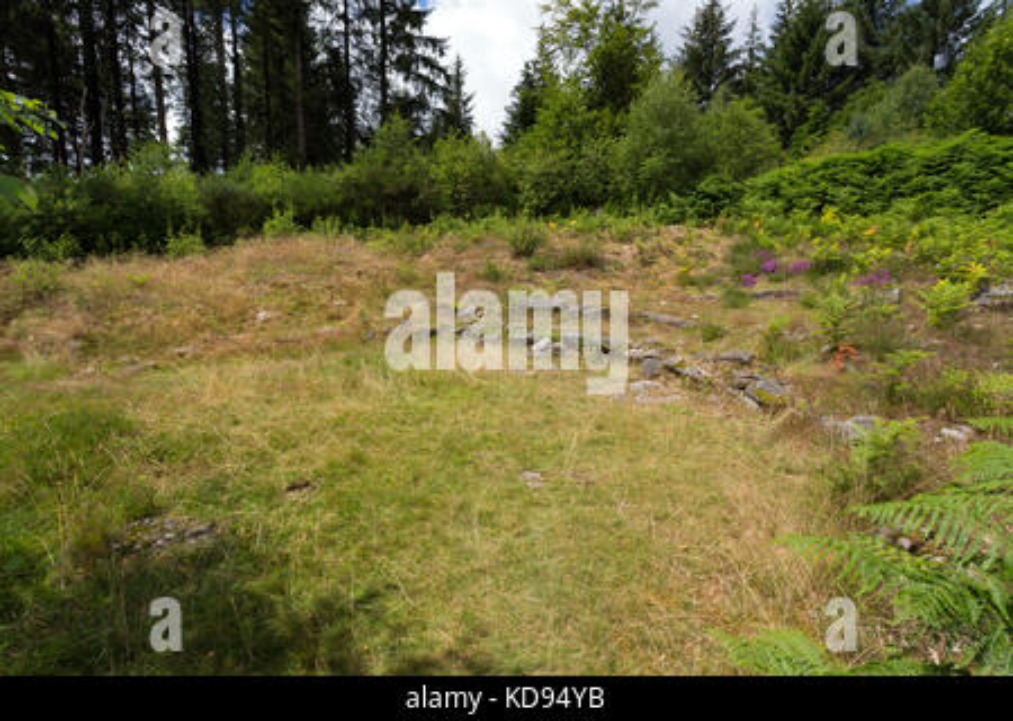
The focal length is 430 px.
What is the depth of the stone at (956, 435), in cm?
319.4
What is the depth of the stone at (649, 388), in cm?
459.2
